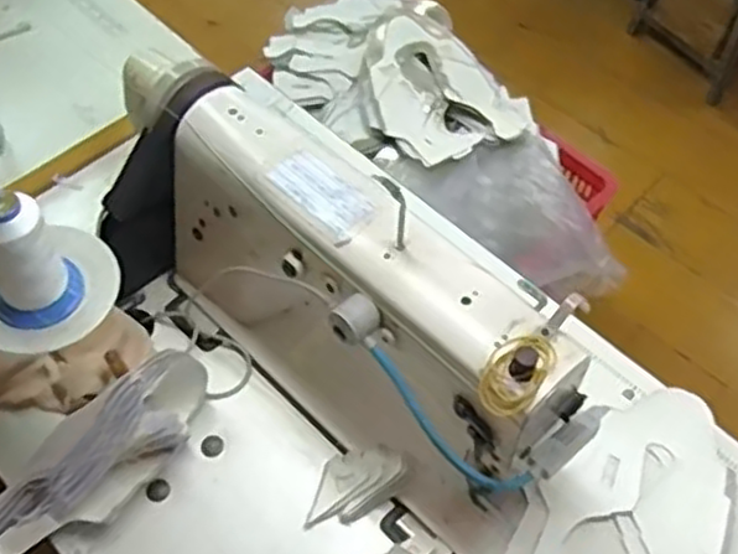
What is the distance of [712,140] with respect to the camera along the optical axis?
1912mm

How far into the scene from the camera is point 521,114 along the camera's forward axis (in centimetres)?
125.9

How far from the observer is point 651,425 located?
820mm

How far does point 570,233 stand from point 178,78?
0.609 meters

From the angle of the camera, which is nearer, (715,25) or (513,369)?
(513,369)

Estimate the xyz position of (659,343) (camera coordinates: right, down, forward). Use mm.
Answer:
(572, 132, 1656)

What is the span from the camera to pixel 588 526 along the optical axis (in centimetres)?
76.7

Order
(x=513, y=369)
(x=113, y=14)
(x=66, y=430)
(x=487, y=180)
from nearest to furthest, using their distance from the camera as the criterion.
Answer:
(x=513, y=369) → (x=66, y=430) → (x=113, y=14) → (x=487, y=180)

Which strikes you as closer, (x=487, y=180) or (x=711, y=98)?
(x=487, y=180)

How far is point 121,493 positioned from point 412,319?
327 millimetres

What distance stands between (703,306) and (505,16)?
35.81 inches

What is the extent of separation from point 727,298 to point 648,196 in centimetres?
28.2

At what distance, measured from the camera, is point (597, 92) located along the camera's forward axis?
2056 mm

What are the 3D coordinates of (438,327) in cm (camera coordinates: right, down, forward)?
(5.3, 3.9, 64.3)

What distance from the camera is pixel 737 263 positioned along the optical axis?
178.3 cm

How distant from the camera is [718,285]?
1.763 m

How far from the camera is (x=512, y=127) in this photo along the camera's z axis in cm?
122.0

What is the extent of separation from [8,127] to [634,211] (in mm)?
1325

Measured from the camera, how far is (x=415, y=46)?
120.8 cm

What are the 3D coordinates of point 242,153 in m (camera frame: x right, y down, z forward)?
(-0.112, -0.109, 0.746)

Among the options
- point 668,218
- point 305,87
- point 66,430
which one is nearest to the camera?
point 66,430

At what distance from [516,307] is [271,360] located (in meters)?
0.309

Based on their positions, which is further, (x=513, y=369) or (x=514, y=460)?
(x=514, y=460)
